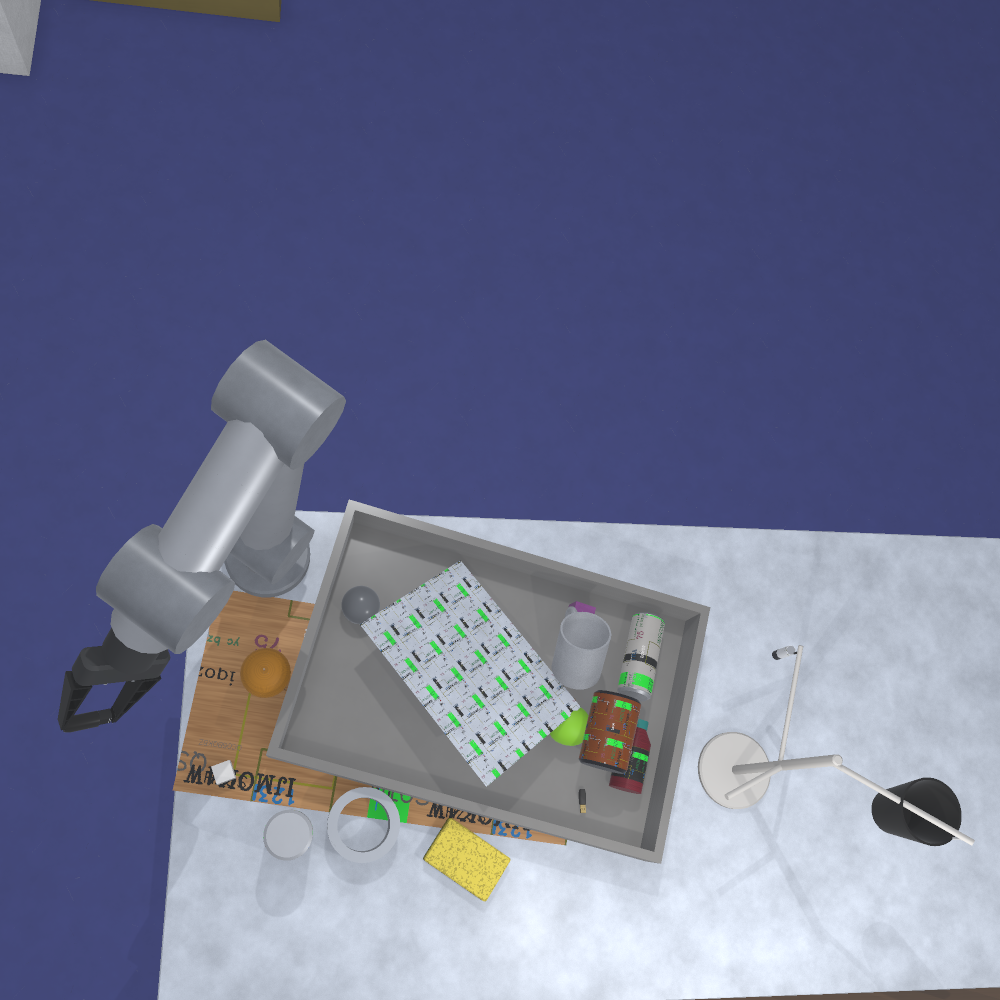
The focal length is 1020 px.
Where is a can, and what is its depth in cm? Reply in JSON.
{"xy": [641, 656], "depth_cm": 159.1}
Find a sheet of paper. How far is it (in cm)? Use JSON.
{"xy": [471, 670], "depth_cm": 152.6}
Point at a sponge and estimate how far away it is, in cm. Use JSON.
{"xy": [466, 859], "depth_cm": 150.3}
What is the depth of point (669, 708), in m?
1.637
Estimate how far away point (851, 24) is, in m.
3.169
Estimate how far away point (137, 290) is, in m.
2.522
